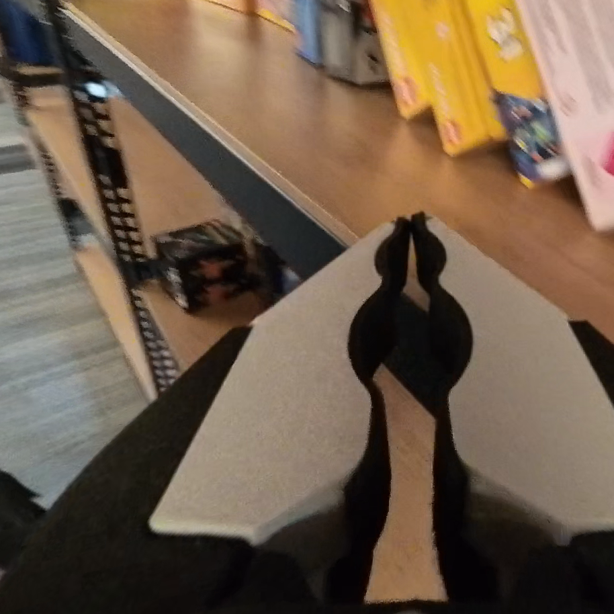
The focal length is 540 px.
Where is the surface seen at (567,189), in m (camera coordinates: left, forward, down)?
(-0.162, 0.304, -0.074)

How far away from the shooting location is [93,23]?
2.373 ft

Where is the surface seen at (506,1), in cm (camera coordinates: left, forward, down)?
(-11.3, 27.7, -17.4)

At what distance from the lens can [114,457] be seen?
8.1 cm

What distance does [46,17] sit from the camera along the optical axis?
3.161 ft

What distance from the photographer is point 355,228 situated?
28.0 cm

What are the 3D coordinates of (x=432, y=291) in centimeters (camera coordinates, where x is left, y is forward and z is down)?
(-2.8, 11.6, -0.4)

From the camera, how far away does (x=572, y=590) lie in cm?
5.5

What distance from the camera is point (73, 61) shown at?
987mm

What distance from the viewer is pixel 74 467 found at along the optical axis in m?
1.680

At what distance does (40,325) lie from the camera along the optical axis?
7.224ft

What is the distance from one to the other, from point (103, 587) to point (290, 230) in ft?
0.936

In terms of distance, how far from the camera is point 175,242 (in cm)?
107.8
